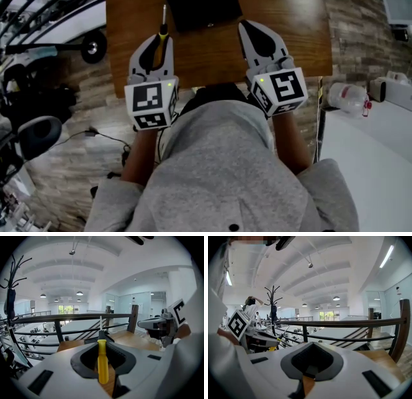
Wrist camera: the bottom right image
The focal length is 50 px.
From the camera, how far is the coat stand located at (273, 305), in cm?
Maybe 84.8 centimeters.

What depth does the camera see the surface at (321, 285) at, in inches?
It's 152.4 inches away.

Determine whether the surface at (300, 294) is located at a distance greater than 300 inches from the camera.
no

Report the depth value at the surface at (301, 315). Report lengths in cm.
I'd estimate 563.7 centimeters.

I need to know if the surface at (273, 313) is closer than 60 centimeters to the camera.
no

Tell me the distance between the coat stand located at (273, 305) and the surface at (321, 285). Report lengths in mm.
4241 millimeters or so.

